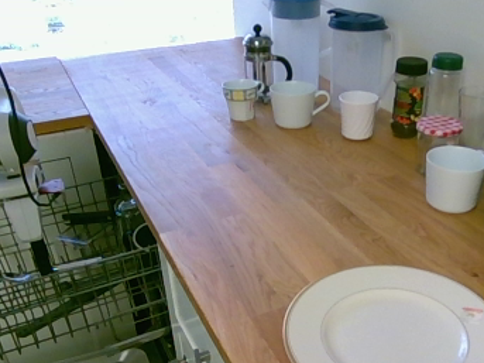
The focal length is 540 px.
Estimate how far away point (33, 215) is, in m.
0.93
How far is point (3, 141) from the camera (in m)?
0.84
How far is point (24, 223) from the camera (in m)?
0.93
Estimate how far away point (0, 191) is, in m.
0.91
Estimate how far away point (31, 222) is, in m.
0.93
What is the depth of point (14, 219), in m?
0.92
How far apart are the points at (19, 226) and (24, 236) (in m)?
0.02
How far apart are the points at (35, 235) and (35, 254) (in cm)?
10.6
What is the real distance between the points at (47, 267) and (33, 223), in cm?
14.5
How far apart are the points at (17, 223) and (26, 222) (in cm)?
1.3
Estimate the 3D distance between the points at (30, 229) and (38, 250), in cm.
10.6
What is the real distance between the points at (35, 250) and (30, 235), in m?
0.10
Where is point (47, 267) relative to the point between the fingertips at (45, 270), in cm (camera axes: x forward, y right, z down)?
-1.1, 0.8, -0.6
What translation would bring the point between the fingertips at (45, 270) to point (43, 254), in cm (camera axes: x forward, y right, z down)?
-2.6, 0.7, -3.1
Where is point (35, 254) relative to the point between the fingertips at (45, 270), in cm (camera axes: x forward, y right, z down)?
-3.2, -0.3, -3.1
